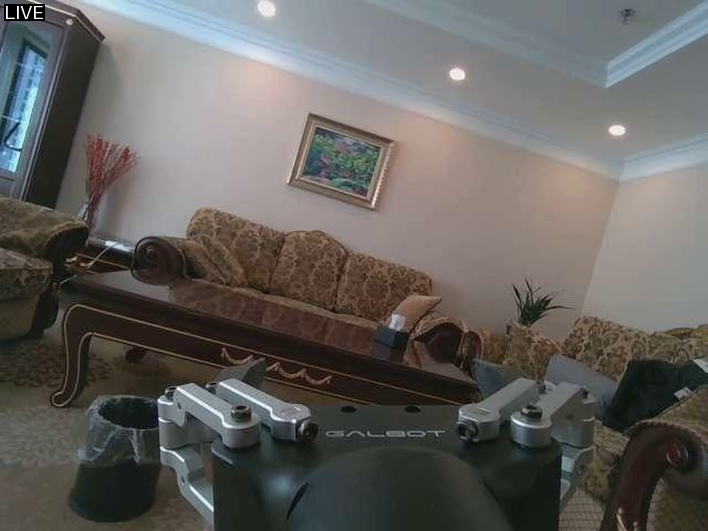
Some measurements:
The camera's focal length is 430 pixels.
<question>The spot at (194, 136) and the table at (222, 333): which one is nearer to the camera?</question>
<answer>The table at (222, 333)</answer>
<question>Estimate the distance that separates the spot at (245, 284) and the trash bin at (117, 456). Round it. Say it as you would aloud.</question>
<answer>Two hundred six centimetres</answer>
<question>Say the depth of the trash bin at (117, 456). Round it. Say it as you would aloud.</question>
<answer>One hundred thirteen centimetres</answer>
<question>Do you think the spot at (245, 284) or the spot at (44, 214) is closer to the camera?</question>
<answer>The spot at (44, 214)</answer>
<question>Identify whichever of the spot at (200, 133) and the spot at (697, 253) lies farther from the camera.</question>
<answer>The spot at (200, 133)</answer>
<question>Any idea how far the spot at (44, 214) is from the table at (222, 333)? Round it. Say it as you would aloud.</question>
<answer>One hundred twenty-eight centimetres</answer>
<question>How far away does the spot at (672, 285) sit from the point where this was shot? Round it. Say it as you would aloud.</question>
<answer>Three hundred fifteen centimetres</answer>
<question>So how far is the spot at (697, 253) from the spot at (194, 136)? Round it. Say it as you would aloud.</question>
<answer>Three hundred ninety-five centimetres</answer>
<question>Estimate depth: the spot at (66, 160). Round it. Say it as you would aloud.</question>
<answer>Three hundred forty-eight centimetres</answer>
